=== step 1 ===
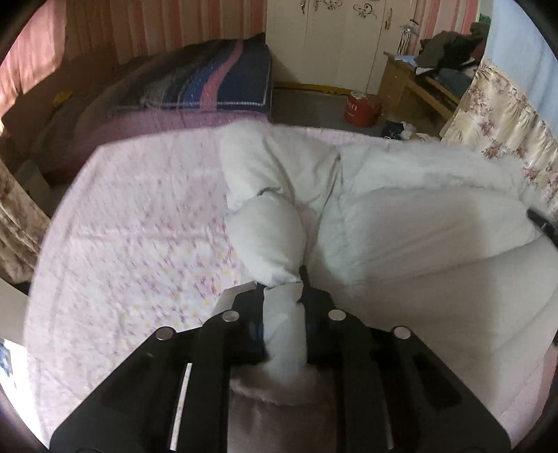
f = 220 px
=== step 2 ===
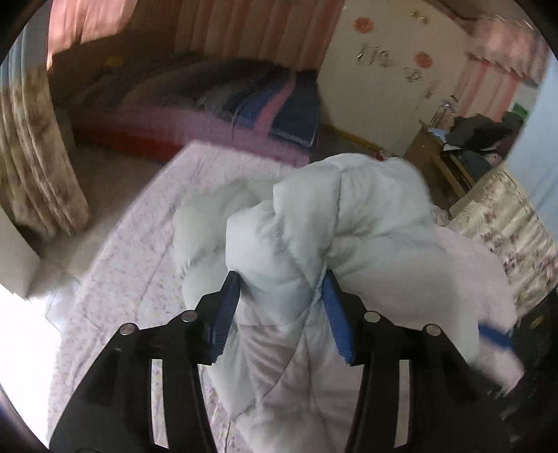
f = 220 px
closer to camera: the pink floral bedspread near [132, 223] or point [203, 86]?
The pink floral bedspread near [132, 223].
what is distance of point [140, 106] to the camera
37.8in.
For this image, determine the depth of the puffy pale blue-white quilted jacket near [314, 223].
4.6in.
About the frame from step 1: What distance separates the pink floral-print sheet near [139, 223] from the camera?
7.2in.
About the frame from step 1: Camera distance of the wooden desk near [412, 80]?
41.2in.
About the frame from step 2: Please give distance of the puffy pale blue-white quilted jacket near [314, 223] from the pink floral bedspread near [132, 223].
9.8in.
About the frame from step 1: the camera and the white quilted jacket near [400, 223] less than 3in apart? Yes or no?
No.
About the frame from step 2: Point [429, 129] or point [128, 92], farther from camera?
Point [429, 129].
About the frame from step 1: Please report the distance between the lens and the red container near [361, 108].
60.1in.
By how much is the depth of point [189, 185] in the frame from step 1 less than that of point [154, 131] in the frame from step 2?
34.7in.
